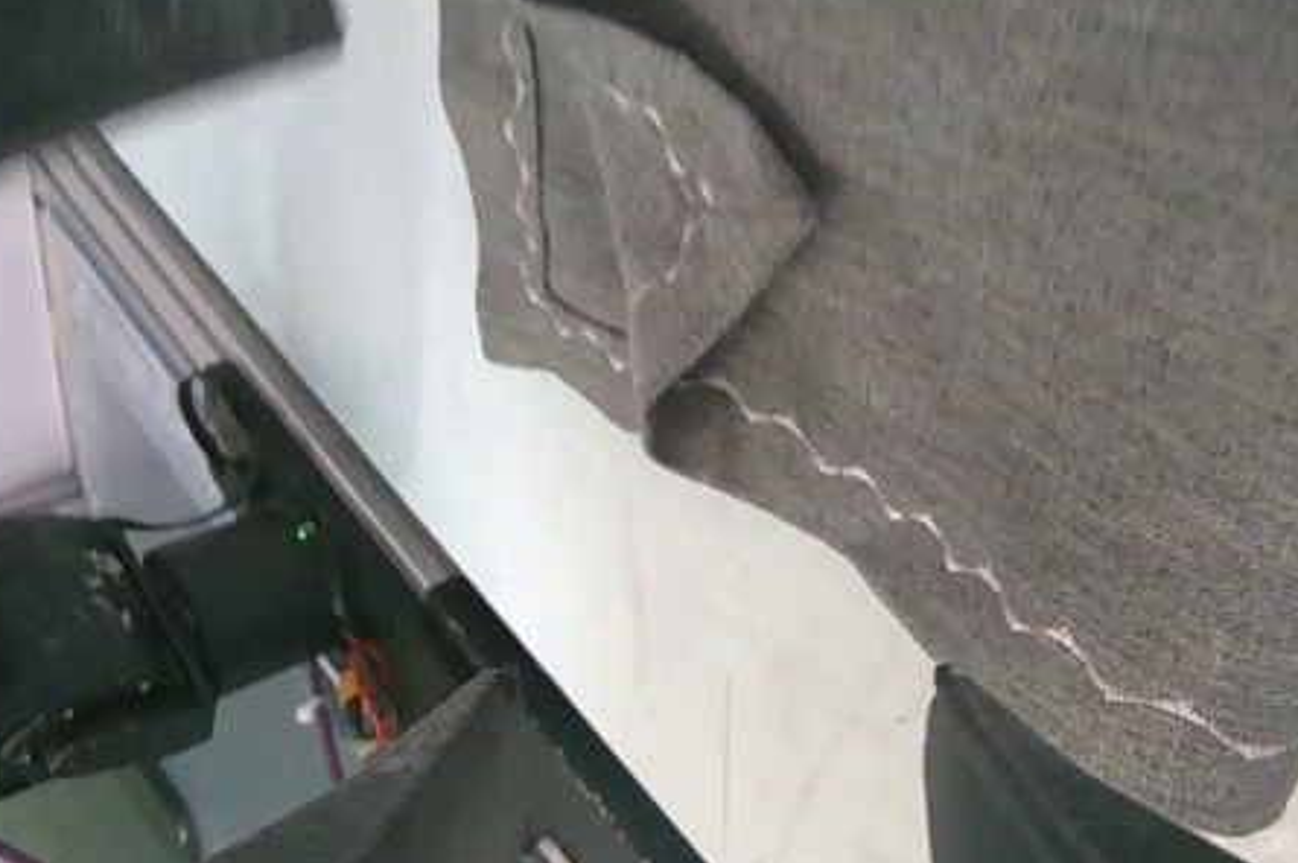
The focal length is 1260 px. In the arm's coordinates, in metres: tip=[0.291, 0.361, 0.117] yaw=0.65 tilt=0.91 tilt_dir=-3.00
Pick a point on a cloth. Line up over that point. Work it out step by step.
Cloth: at (1039, 173)
Going straight down, the gripper lands at: (1133, 477)
Gap right in the picture ≈ -0.034 m
Gap up in the picture ≈ 0.041 m
Picture right, in the arm's axes = (cos(yaw), sin(yaw)) = (cos(0.65), sin(0.65)) = (0.796, 0.605)
Picture up, in the arm's axes = (-sin(yaw), cos(yaw)) = (-0.605, 0.796)
Move = gap right × picture right + gap up × picture up = -0.034 × (0.796, 0.605) + 0.041 × (-0.605, 0.796) = (-0.052, 0.012) m
New position = tip + move = (0.291, 0.361) + (-0.052, 0.012) = (0.239, 0.373) m
Distance to move = √((-0.052)² + 0.012²) = 0.053 m
Lined up already (within 0.02 m)? 0.053 ≥ 0.02, so no
